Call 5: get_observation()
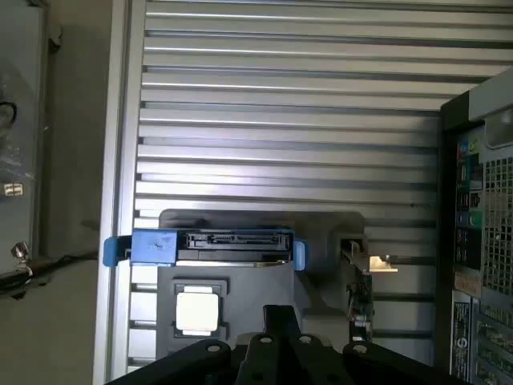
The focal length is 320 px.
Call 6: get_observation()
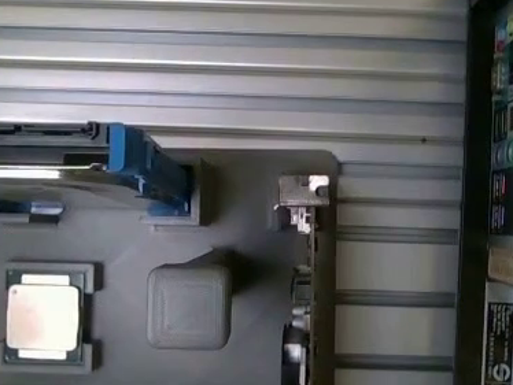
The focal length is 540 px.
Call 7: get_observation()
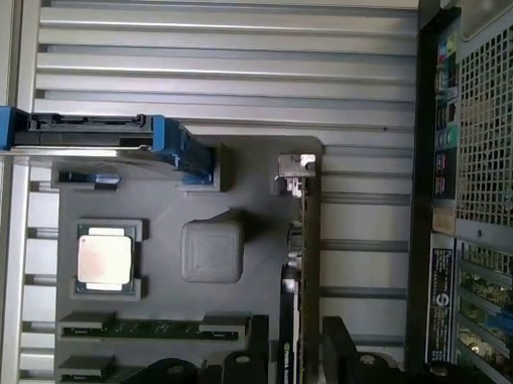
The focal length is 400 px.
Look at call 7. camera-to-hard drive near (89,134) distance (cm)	18
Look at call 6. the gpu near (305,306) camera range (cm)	26
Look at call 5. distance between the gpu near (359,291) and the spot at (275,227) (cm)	10
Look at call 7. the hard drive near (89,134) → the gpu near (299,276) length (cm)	15
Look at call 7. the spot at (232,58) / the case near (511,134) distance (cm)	22
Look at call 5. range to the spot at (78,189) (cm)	118
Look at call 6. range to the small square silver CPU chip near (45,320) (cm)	31
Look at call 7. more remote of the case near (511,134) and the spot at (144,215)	spot at (144,215)
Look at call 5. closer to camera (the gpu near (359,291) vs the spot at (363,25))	gpu near (359,291)
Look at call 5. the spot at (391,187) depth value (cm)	34
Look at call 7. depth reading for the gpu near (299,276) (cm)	26
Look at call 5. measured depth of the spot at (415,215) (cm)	34
